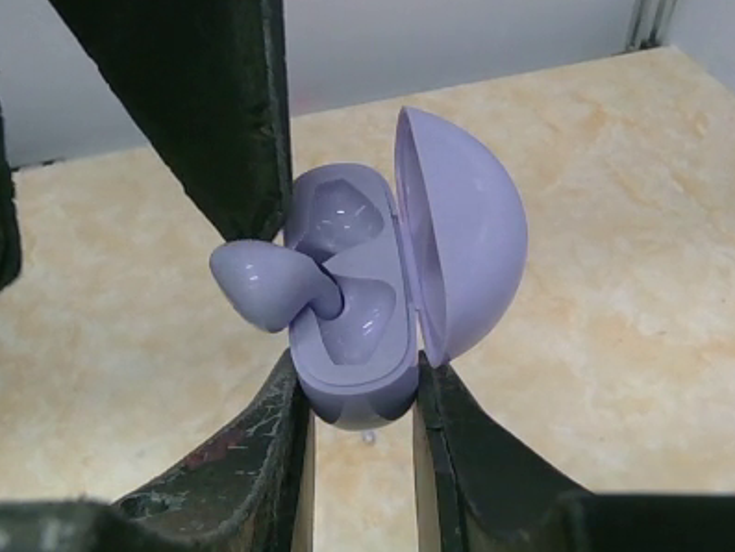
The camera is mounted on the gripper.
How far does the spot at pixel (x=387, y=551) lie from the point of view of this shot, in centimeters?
39.8 cm
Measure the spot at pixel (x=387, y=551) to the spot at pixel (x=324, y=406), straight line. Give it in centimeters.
31.3 cm
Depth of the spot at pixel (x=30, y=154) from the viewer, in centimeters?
70.9 cm
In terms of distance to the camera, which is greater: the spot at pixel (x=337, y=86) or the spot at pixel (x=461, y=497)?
the spot at pixel (x=337, y=86)
